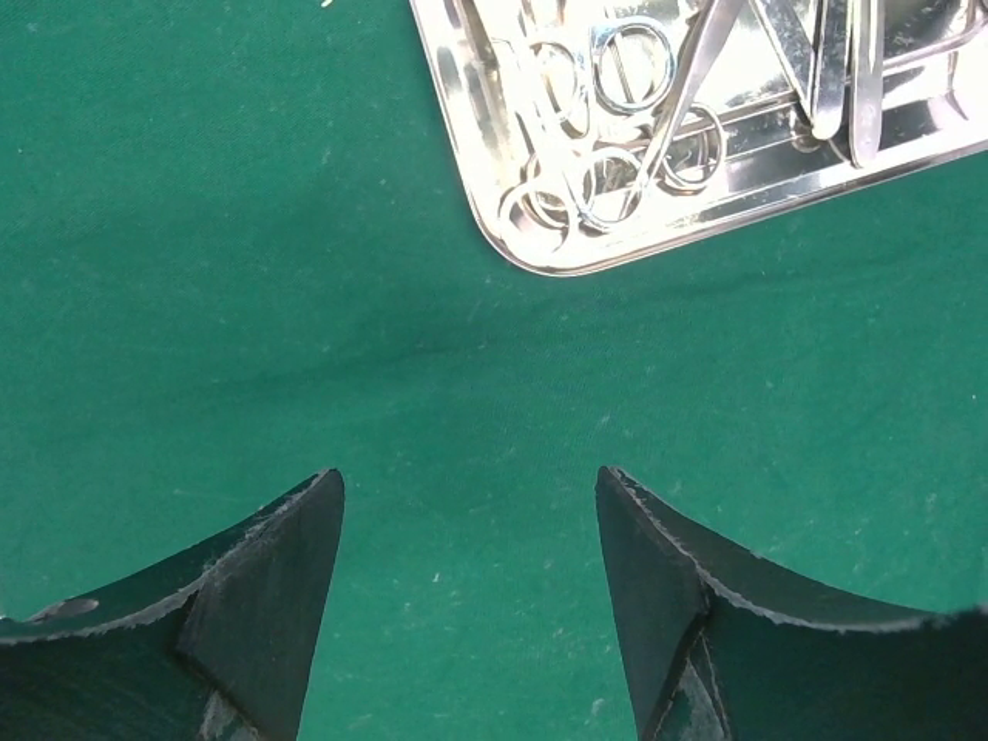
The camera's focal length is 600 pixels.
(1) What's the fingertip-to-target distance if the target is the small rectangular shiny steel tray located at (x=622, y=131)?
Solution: around 132 millimeters
